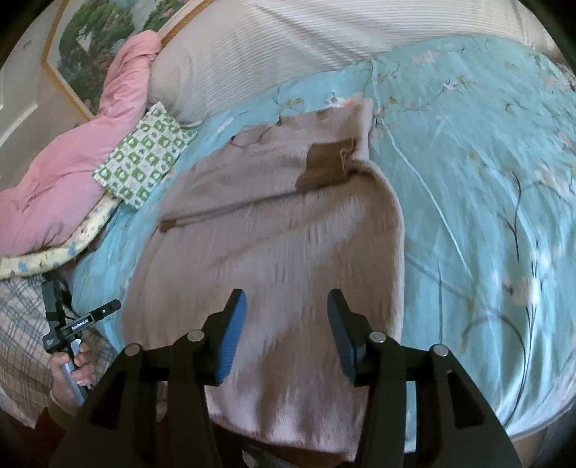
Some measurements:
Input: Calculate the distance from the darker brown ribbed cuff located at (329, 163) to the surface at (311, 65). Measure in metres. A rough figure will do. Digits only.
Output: 0.45
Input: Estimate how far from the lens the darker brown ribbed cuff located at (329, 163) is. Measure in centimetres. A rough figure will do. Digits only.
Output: 25
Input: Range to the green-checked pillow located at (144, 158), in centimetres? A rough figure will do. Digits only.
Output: 58
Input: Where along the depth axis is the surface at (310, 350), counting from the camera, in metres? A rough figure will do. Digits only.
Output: 0.15
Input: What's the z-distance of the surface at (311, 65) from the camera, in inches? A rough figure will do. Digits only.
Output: 19
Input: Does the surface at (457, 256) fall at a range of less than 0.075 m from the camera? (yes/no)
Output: no
